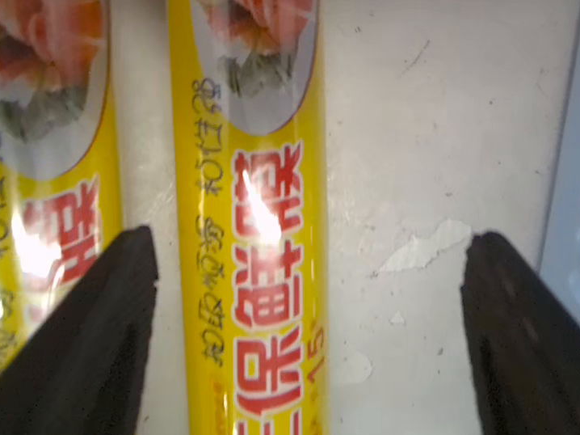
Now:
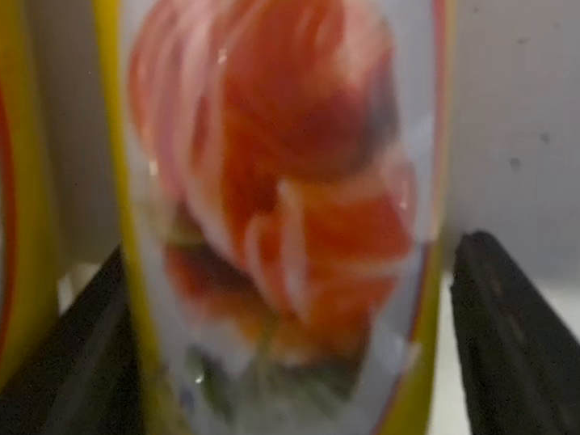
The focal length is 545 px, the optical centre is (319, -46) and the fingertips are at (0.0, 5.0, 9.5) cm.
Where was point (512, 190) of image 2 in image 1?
[359, 45]
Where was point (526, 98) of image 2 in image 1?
out of view
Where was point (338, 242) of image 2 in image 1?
out of view
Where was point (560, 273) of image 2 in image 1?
[388, 93]
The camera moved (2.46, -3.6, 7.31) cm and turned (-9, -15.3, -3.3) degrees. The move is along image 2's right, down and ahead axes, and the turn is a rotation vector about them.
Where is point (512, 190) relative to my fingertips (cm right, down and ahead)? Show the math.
Same point in image 1: (359, 45)
Lens distortion: small
Corrected for the turn = (359, 45) rotated by (9, 15.3, 3.3) degrees = (507, -33)
Disparity in y = -33 - 190 = -223 px
Pixels from centre = -33 - (-46) = 13 px
Depth = (focal length * move down - pixels from centre * move ahead) / disparity = (545 * (-3.6) - 13 * 7.31) / (-223) = (-1962 - 95.03) / (-223) = -2057.03 / (-223) = 9.2 cm
Right of the camera: about 3.3 cm
Down from the camera: about 3.8 cm
From the fingertips = (right, down, depth) - fingertips = (3.3, 3.8, 9.2) - (0.0, 5.0, 9.5) = (3.3, -1.2, -0.3) cm
Would the fingertips close on that exact spot? maybe
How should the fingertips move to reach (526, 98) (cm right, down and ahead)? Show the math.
Same point in image 1: out of view, so can't triangulate
Depth: about 8.9 cm
Right of the camera = (x - centre x) * depth / focal length = (526 - 319) * 8.9 / 545 = 3.4 cm
Down from the camera = (y - centre y) * depth / focal length = (98 - (-46)) * 8.9 / 545 = 2.4 cm
From the fingertips = (right, down, depth) - fingertips = (3.4, 2.4, 8.9) - (0.0, 5.0, 9.5) = (3.4, -2.6, -0.6) cm
Would the fingertips close on that exact spot? no
